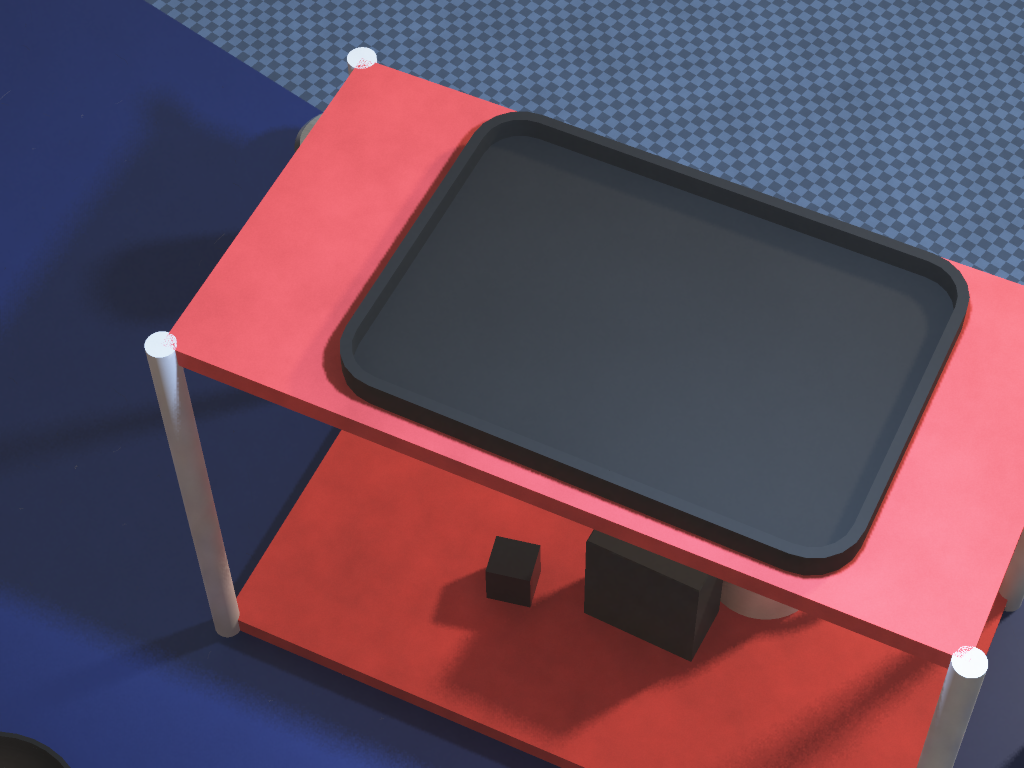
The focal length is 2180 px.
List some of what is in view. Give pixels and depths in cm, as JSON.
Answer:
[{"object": "tray", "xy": [660, 339], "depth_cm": 115.5}, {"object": "box", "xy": [649, 595], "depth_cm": 133.6}]

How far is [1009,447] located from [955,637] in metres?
0.12

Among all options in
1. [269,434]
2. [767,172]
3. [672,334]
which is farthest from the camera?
[767,172]

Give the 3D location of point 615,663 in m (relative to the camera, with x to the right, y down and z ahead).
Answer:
(0.065, 0.176, 1.376)

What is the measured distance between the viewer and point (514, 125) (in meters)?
1.23

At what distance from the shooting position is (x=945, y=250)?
2718 mm

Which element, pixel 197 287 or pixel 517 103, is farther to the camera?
pixel 517 103

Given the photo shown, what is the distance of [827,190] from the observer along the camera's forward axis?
277.7 centimetres

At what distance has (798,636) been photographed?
1.39 m

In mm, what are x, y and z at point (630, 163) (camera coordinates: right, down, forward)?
(66, -123, 1218)

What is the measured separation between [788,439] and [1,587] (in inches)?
22.78

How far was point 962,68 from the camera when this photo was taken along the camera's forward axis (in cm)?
289.7

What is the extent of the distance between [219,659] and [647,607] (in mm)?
278

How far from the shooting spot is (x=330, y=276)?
3.893ft

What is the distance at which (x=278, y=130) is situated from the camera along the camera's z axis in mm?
1659

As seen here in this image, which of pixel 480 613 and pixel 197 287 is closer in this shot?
pixel 480 613

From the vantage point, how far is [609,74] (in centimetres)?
289.8

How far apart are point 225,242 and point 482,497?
0.983ft
